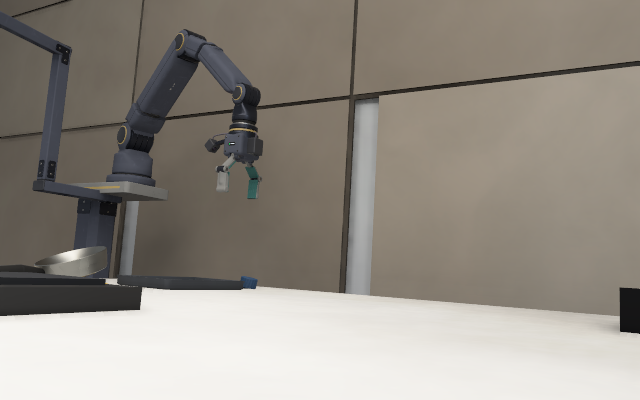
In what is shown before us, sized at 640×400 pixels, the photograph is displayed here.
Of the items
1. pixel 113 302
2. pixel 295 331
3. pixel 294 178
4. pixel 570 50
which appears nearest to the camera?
pixel 295 331

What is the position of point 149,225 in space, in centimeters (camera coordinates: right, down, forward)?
(-58.6, 8.8, 186.2)

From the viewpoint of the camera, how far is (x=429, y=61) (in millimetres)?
1436

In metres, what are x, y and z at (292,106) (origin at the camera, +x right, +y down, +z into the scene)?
(-0.083, -0.282, 1.635)

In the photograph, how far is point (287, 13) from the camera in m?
1.69

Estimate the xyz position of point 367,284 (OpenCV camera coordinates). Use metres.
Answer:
(0.128, 0.227, 1.458)

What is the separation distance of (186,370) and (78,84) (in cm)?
218.8

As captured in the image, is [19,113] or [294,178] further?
[19,113]

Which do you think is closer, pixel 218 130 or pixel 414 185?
pixel 414 185

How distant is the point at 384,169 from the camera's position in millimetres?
1456

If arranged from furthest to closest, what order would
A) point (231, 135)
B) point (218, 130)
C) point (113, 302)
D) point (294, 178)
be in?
point (218, 130) → point (294, 178) → point (231, 135) → point (113, 302)

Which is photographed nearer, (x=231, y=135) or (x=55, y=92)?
(x=231, y=135)

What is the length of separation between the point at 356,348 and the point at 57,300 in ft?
0.87

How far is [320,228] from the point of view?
5.013 feet

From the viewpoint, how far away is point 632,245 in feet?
3.77

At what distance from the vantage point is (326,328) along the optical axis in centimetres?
46.7

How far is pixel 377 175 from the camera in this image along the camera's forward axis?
1464 millimetres

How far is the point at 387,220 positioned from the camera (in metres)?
1.43

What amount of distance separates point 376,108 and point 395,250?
15.93 inches

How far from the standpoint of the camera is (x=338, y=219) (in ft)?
4.93

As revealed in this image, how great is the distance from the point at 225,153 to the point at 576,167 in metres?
0.79

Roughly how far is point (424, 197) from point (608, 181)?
0.42 meters

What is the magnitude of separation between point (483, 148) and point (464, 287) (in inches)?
13.50
